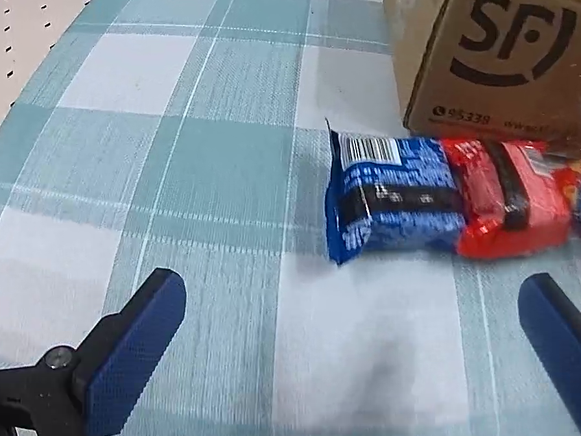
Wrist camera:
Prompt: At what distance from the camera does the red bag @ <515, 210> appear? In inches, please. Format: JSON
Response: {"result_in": 6.1}

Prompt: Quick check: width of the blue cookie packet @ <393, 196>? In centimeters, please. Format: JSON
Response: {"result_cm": 5.9}

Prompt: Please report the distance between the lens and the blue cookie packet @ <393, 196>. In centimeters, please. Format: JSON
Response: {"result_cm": 16.0}

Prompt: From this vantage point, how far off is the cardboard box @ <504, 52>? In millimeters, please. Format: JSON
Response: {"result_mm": 167}

